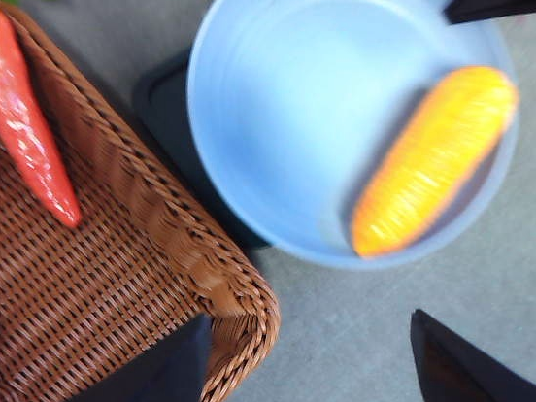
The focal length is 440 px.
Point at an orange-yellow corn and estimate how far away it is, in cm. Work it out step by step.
Pixel: (431, 158)
Opposite edges: (373, 256), (497, 71)
Apparent size = √((497 − 373)² + (256 − 71)²) = 223 px
True size ≈ 14.1 cm
Distance from the camera = focal length × true size / apparent size = 440 × 14.1 / 223 = 27.8 cm
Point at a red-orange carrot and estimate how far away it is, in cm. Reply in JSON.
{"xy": [34, 129], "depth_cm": 28.7}
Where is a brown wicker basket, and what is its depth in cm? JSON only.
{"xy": [112, 276], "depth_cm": 31.2}
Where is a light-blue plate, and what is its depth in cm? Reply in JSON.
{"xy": [284, 110], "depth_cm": 31.1}
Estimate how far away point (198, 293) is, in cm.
31.3
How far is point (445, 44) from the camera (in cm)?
33.3
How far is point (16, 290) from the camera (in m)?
0.303
